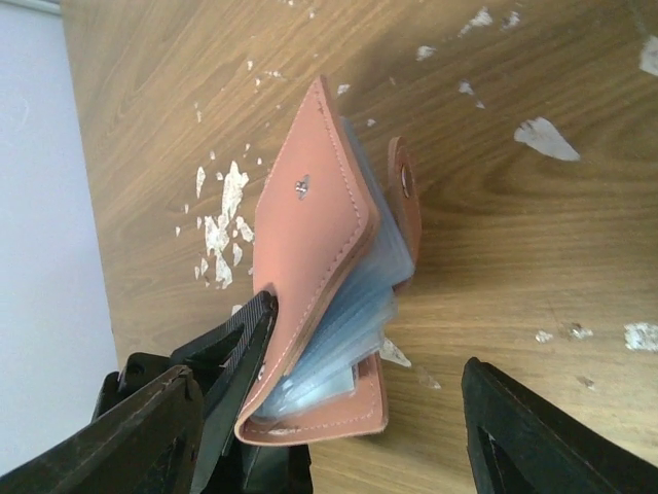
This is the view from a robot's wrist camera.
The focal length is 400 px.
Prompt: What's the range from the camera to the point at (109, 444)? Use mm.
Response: Approx. 61 millimeters

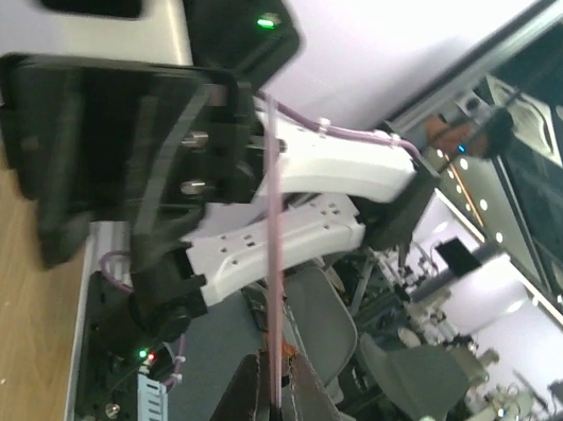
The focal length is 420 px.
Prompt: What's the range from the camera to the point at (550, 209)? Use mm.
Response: Approx. 4674 millimeters

